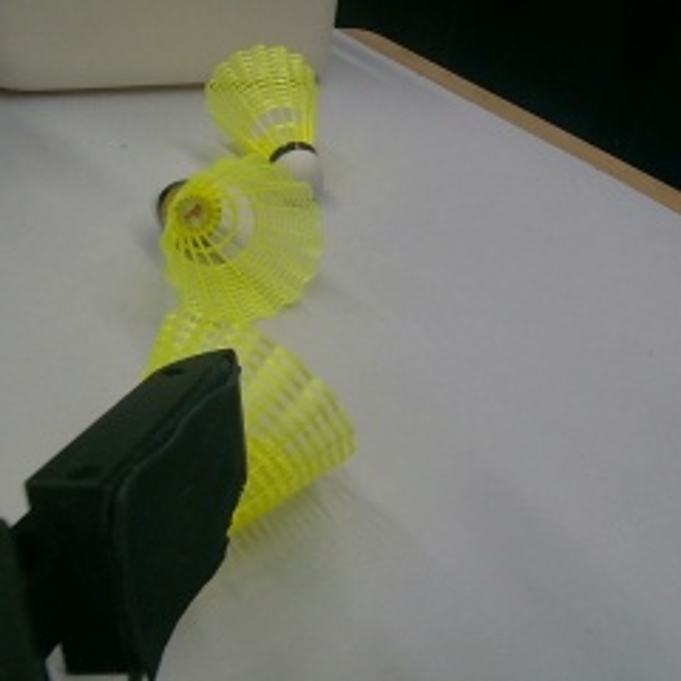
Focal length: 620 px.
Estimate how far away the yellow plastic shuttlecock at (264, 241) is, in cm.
24.2
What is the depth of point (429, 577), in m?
0.178
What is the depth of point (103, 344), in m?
0.219
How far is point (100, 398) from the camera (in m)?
0.200
